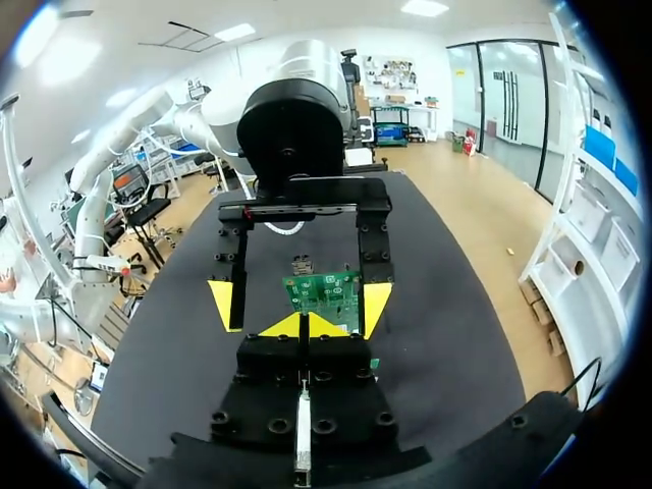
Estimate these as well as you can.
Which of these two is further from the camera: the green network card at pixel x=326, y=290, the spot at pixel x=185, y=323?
spot at pixel x=185, y=323
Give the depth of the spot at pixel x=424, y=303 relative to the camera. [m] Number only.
0.279
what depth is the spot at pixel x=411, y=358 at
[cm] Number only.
21.9
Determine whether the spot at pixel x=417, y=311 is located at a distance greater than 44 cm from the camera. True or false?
false
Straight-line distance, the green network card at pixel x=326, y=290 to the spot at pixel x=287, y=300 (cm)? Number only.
17.1
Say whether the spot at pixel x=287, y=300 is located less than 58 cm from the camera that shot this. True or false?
true
